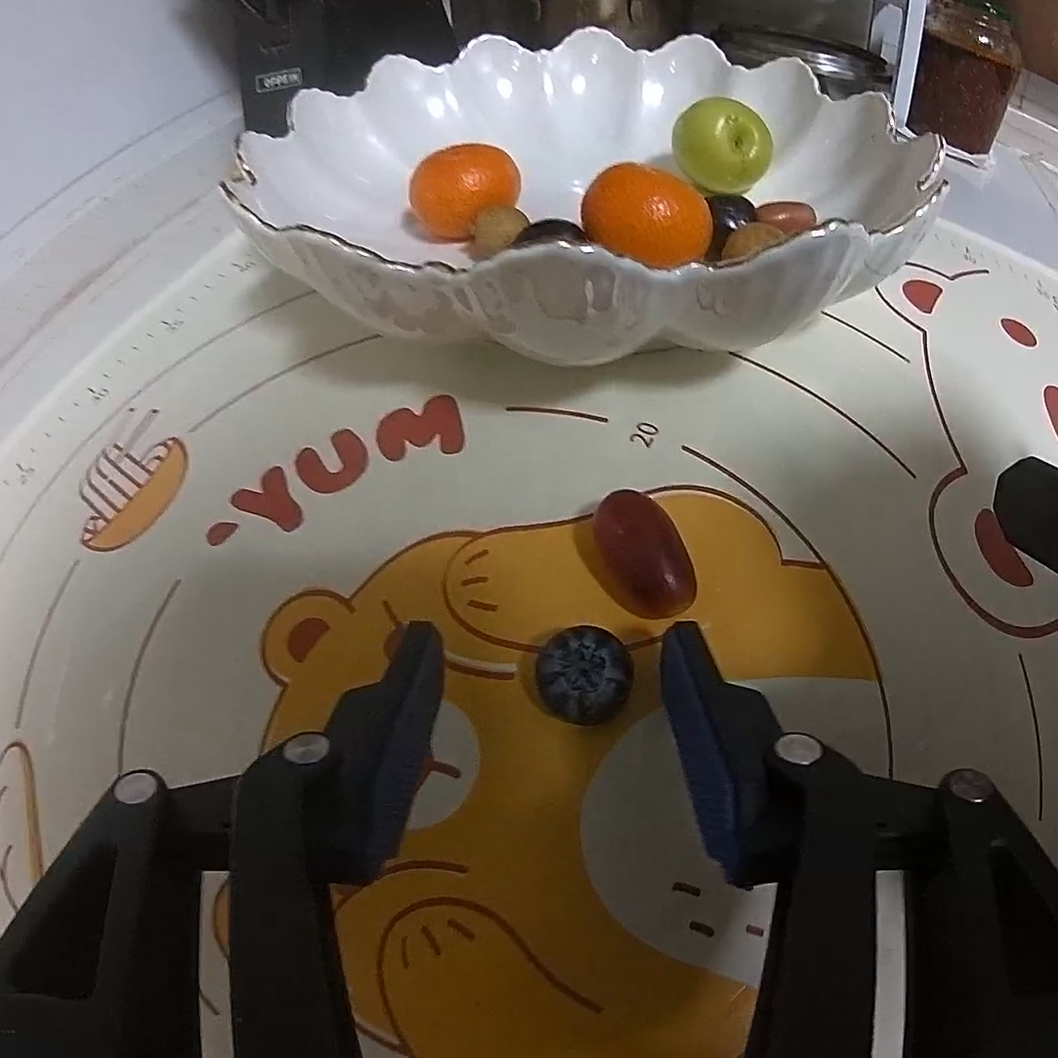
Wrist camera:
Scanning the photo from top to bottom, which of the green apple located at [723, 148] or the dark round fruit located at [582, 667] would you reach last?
the dark round fruit
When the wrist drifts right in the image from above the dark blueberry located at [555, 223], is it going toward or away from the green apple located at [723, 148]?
toward
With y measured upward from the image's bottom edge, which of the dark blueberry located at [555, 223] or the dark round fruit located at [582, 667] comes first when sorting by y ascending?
the dark round fruit
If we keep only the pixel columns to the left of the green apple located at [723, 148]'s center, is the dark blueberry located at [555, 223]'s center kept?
yes
